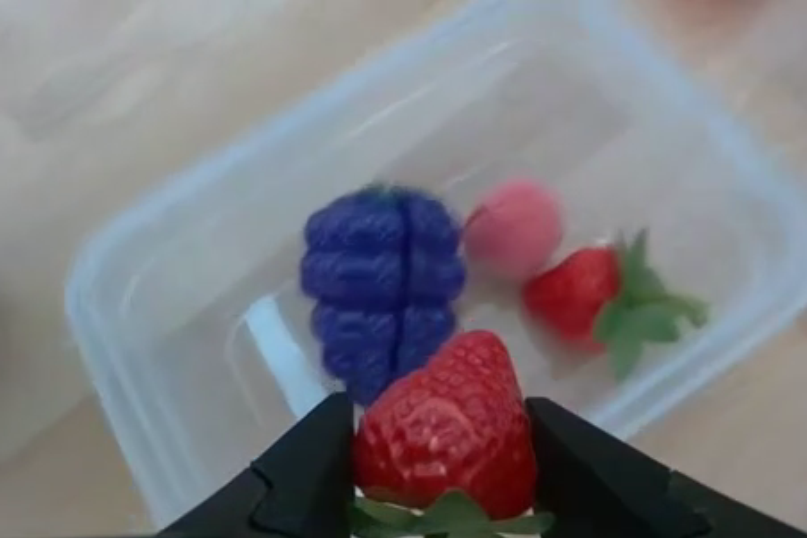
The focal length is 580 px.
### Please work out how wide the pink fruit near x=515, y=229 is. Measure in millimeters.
28 millimeters.

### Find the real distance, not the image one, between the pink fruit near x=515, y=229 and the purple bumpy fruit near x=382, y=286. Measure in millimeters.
49 millimeters.

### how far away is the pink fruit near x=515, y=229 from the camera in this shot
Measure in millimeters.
175 millimeters.

